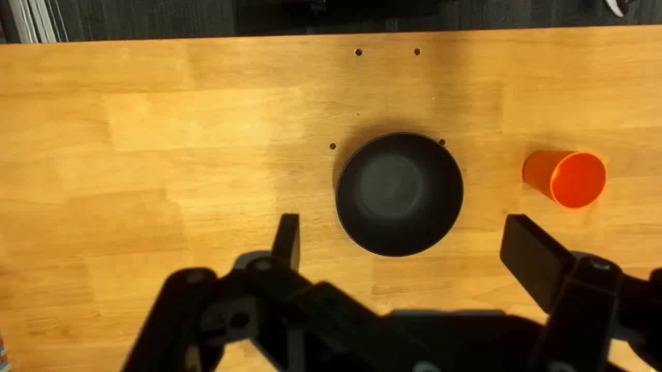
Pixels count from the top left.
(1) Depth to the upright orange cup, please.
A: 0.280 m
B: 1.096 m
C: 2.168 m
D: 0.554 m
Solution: D
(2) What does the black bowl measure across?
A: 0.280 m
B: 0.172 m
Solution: B
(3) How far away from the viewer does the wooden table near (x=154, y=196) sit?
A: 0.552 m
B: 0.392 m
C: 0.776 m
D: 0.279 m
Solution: A
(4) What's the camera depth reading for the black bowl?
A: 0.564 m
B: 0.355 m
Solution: A
